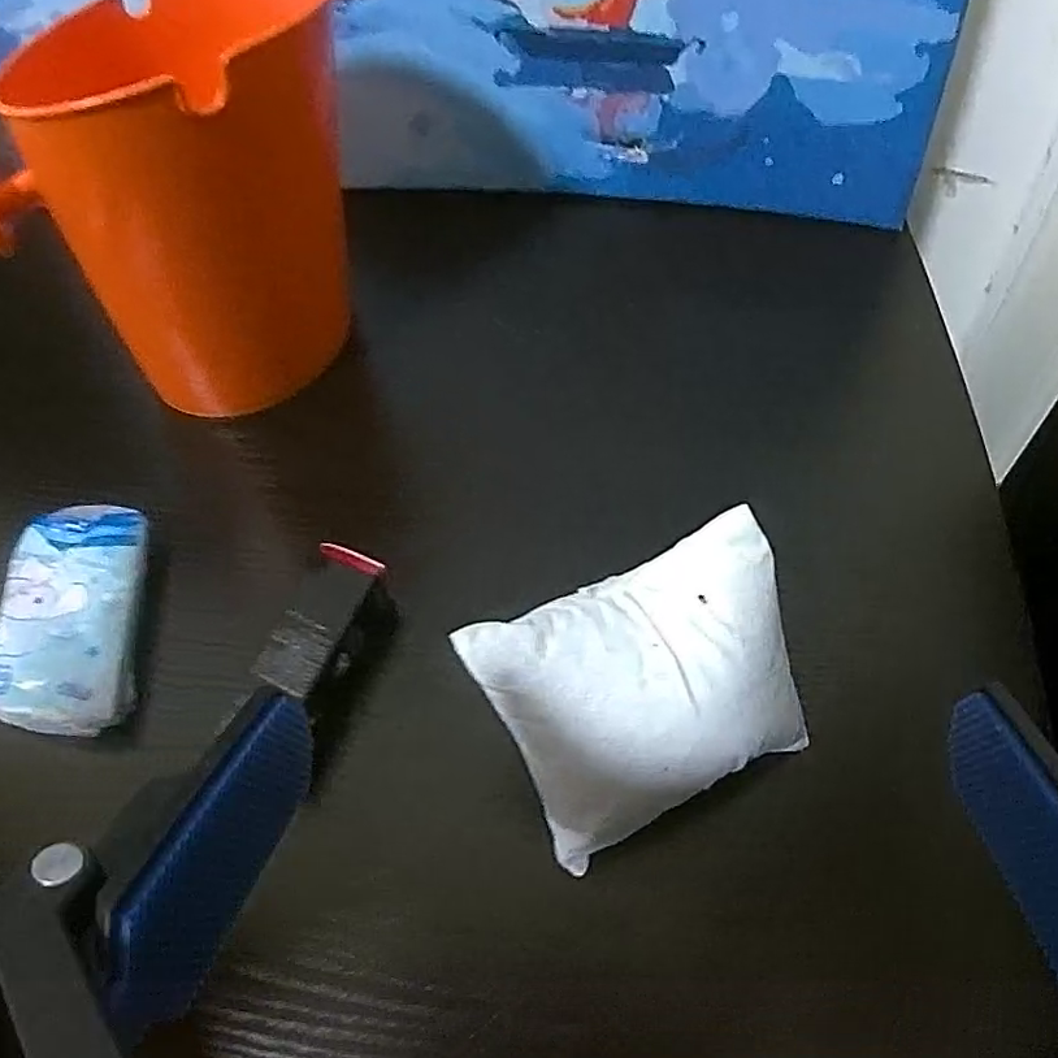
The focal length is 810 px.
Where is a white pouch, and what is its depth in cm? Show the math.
Location: (641, 686)
Edge pixels: (521, 752), (780, 625)
Span in the image = √((780 - 521)² + (752 - 625)²) = 288 px
Real span ≈ 7.0 cm
Distance from the camera = focal length × real span / span in the image = 810 × 7.0 / 288 = 19.7 cm
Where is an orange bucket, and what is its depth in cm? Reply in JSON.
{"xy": [172, 135], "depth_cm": 17.6}
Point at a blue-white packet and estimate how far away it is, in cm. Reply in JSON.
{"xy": [56, 675], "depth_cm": 20.0}
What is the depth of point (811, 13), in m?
0.299
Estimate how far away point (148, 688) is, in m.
0.215
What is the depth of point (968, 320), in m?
0.483
